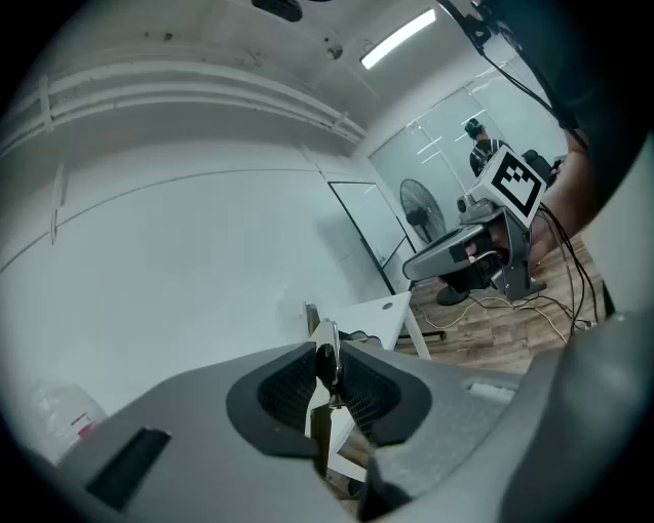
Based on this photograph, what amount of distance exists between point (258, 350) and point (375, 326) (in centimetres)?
66.2

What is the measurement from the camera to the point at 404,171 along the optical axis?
2499 millimetres

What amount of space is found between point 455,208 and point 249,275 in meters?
3.279

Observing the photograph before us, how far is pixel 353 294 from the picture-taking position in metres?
1.444

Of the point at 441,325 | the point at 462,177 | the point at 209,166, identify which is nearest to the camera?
the point at 209,166

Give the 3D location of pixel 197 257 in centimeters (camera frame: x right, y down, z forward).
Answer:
(-74.5, -2.1, 74.3)

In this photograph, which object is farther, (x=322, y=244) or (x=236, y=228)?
(x=322, y=244)

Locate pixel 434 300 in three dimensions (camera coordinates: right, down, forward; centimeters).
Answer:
(138.5, 50.9, 173.2)

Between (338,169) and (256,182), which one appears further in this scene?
(338,169)

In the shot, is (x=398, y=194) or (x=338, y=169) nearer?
(x=338, y=169)

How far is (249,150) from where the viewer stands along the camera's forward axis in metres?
1.310

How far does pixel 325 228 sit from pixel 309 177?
72.2 cm

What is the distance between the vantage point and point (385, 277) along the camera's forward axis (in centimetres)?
133.3

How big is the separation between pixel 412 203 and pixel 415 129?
78.15 inches

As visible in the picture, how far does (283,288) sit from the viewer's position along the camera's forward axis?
1.030 m

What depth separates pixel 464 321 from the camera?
1156 millimetres

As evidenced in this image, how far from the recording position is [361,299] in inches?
58.74

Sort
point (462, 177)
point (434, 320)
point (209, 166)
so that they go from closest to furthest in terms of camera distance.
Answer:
point (209, 166) → point (434, 320) → point (462, 177)

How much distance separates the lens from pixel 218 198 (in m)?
0.940

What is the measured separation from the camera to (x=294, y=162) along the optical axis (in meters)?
1.669

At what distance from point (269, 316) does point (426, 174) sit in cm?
321.6

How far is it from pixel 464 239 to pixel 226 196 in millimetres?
1322

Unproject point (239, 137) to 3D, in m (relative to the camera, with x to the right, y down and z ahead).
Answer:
(-0.945, -1.346, 1.285)
